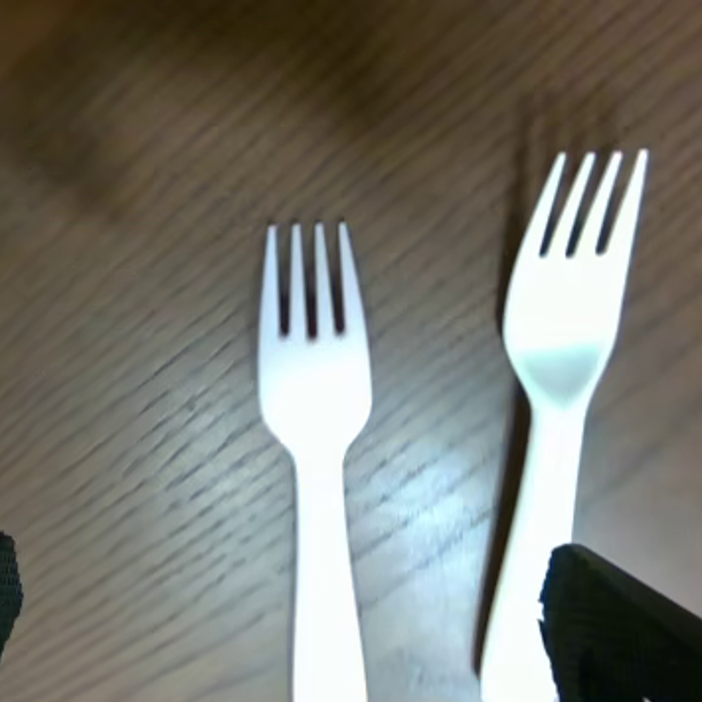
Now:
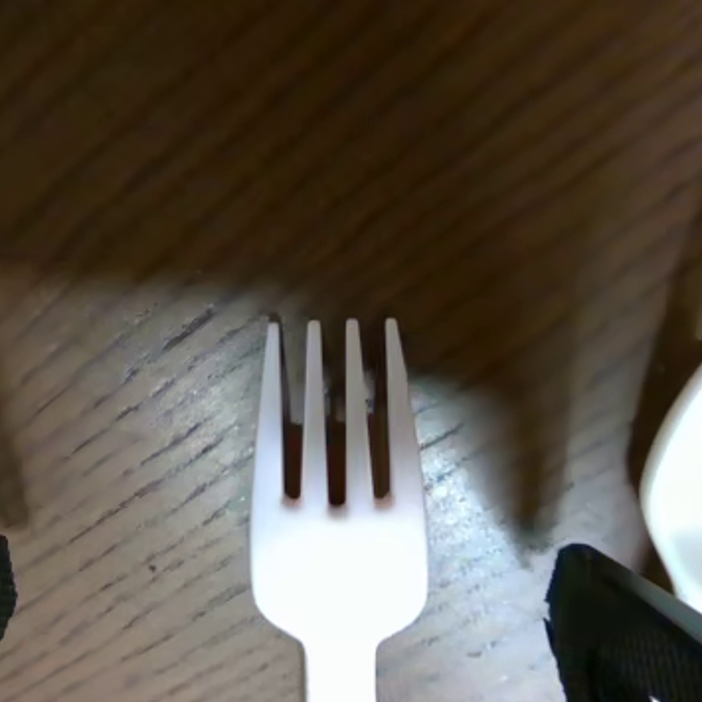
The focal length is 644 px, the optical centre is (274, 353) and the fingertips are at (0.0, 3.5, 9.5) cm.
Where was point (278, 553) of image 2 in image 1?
[277, 379]
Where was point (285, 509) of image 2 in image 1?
[281, 340]
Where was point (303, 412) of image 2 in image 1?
[290, 285]
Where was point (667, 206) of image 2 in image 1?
[495, 151]
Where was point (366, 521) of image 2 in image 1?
[330, 343]
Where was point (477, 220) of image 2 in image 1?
[390, 160]
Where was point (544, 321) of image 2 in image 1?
[432, 223]
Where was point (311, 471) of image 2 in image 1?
[296, 316]
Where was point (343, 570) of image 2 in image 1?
[317, 383]
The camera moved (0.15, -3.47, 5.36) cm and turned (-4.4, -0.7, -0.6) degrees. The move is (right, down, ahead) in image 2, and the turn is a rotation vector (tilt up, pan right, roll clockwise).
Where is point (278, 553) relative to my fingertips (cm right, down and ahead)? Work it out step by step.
In image 1: (277, 379)
Lens distortion: small
Corrected for the turn = (277, 379) rotated by (4.4, 0.7, 0.6) degrees = (285, 330)
Parallax in y = 330 - 553 = -223 px
Pixels from centre = 330 - 353 = -23 px
Depth = (focal length * move down - pixels from centre * move ahead) / parallax = (644 * (-3.47) - (-23) * 5.36) / (-223) = (-2234.68 - (-123.28)) / (-223) = -2111.4 / (-223) = 9.5 cm
Right of the camera = (x - centre x) * depth / focal length = (278 - 274) * 9.5 / 644 = 0.1 cm
Down from the camera = (y - centre y) * depth / focal length = (553 - 353) * 9.5 / 644 = 3.0 cm
From the fingertips = (right, down, depth) - fingertips = (0.1, 3.0, 9.5) - (0.0, 3.5, 9.5) = (0.1, -0.5, 0.0) cm
If I closed now, would that point be between the fingertips? yes
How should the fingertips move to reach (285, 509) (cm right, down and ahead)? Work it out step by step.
In image 1: (281, 340)
Lens distortion: small
Corrected for the turn = (281, 340) rotated by (4.4, 0.7, 0.6) degrees = (289, 290)
Parallax in y = 290 - 509 = -219 px
Pixels from centre = 290 - 353 = -63 px
Depth = (focal length * move down - pixels from centre * move ahead) / parallax = (644 * (-3.47) - (-63) * 5.36) / (-219) = (-2234.68 - (-337.68)) / (-219) = -1897 / (-219) = 8.7 cm
Right of the camera = (x - centre x) * depth / focal length = (285 - 274) * 8.7 / 644 = 0.1 cm
Down from the camera = (y - centre y) * depth / focal length = (509 - 353) * 8.7 / 644 = 2.1 cm
From the fingertips = (right, down, depth) - fingertips = (0.1, 2.1, 8.7) - (0.0, 3.5, 9.5) = (0.1, -1.4, -0.8) cm
If I closed now, would that point be between the fingertips? maybe
